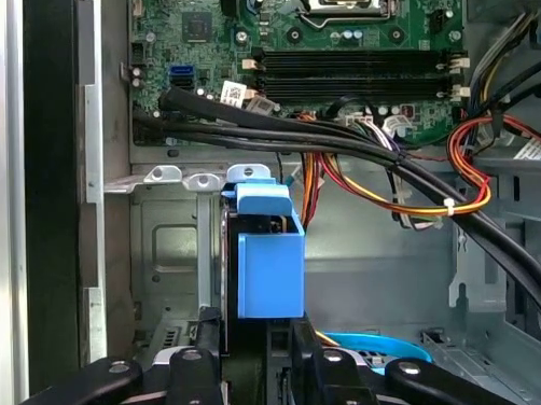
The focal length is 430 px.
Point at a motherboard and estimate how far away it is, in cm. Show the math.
Location: (280, 3)
Edges: (132, 17), (461, 17)
Size in the image = 461 - 132 = 329 px
Physical size ~ 24.1 cm
Distance from the camera = focal length * physical size / size in the image = 430 * 24.1 / 329 = 31.5 cm
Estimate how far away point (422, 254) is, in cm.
32.7
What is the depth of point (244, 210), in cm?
12.9
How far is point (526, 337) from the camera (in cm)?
25.3
